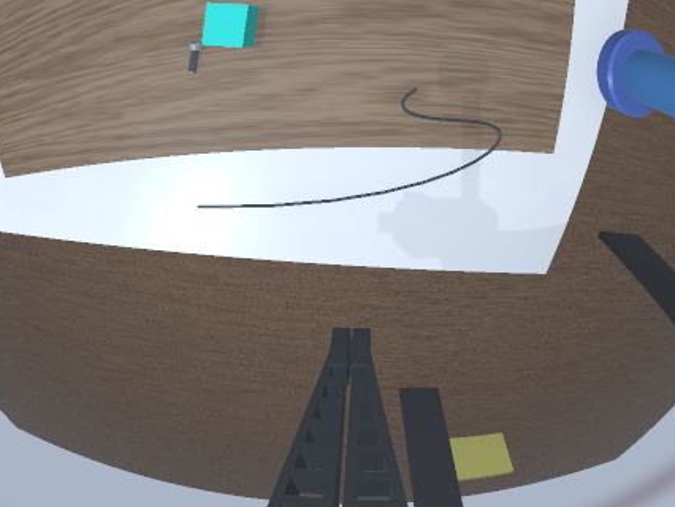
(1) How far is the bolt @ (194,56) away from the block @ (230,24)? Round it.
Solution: About 5 centimetres.
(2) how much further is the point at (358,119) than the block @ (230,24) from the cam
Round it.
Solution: About 7 centimetres.
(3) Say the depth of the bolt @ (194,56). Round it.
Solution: About 25 centimetres.
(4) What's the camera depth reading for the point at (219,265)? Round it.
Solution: About 158 centimetres.
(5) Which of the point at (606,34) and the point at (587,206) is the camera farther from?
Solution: The point at (587,206).
